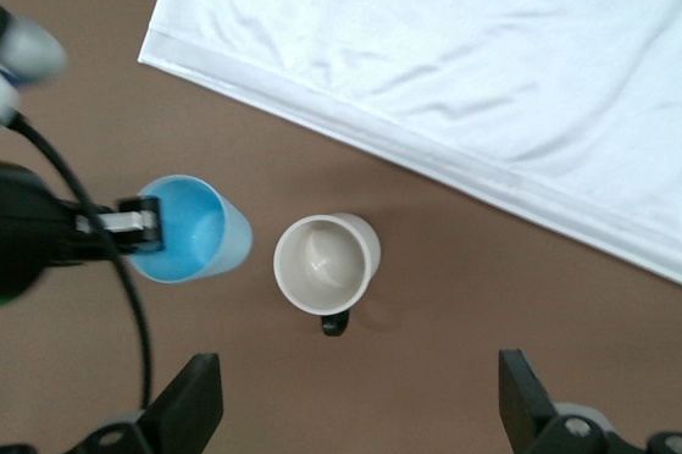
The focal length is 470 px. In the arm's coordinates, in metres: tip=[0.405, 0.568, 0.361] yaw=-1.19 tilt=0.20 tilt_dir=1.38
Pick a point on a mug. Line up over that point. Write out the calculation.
Mug: pixel (323, 261)
Where the gripper would land: (437, 238)
Gap right in the image: about -0.114 m
Gap up in the image: about -0.019 m
Image right, in the arm's axes = (cos(yaw), sin(yaw)) = (cos(-1.19), sin(-1.19)) = (0.372, -0.928)
Image up, in the arm's axes = (-sin(yaw), cos(yaw)) = (0.928, 0.372)
Move = gap right * image right + gap up * image up = -0.114 * (0.372, -0.928) + (-0.019) * (0.928, 0.372) = (-0.060, 0.099) m
Target = tip + move = (0.405, 0.568) + (-0.060, 0.099) = (0.345, 0.667) m
Length of the move = sqrt((-0.060)^2 + 0.099^2) = 0.116 m
Lined up already (within 0.02 m)? 0.116 >= 0.02, so no
